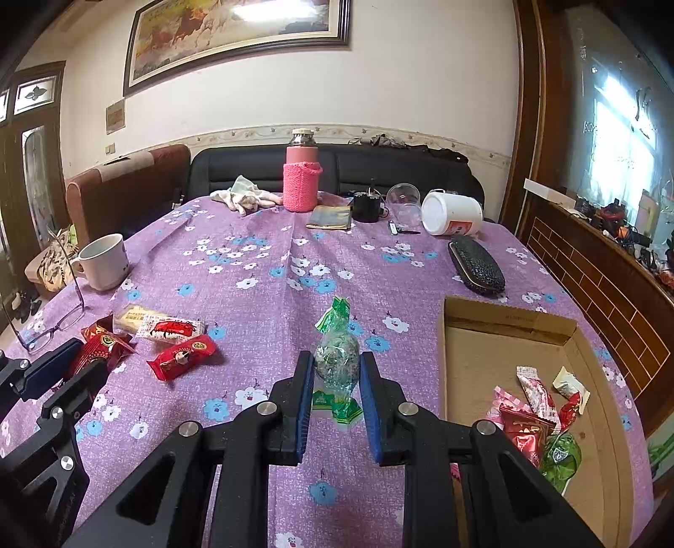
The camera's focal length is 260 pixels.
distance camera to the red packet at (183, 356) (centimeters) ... 20
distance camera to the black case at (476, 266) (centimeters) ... 31
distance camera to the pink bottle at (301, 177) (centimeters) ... 51
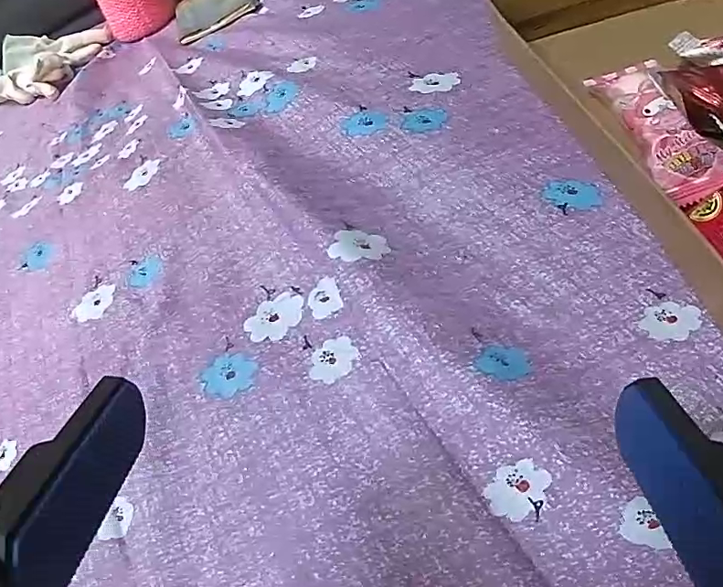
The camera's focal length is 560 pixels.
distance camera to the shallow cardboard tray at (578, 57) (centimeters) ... 27
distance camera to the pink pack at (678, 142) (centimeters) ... 19
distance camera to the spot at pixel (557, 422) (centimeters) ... 16
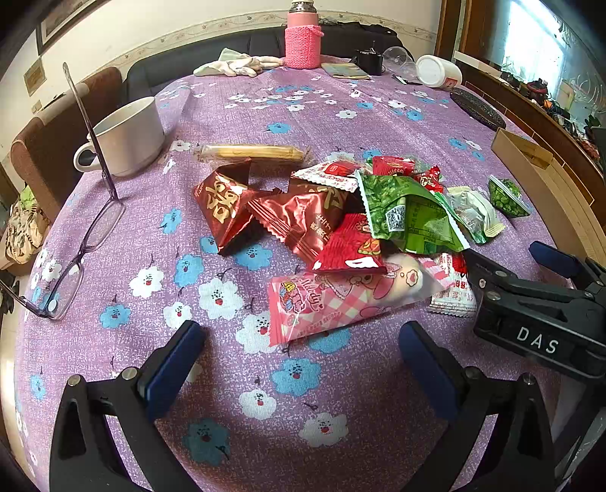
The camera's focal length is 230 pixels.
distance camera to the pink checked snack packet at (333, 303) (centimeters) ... 10
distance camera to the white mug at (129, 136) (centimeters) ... 16
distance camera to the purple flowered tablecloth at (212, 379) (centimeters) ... 10
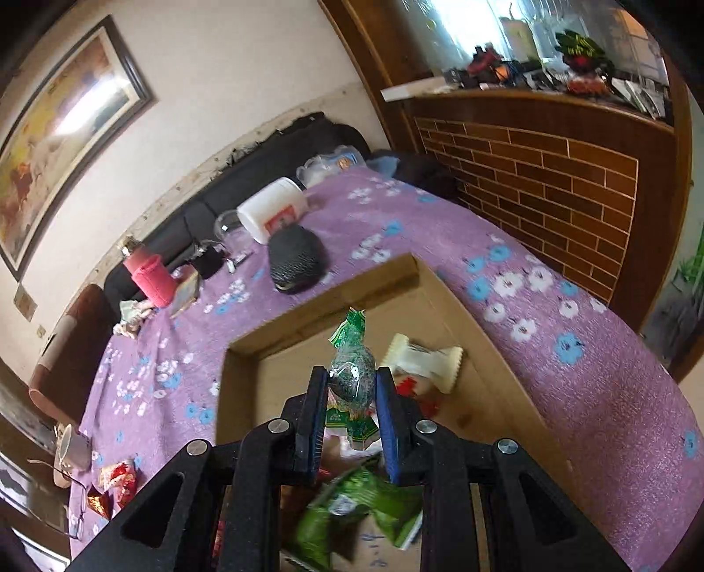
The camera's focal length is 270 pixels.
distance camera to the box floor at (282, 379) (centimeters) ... 24
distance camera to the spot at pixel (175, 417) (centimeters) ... 26
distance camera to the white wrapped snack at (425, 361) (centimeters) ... 18
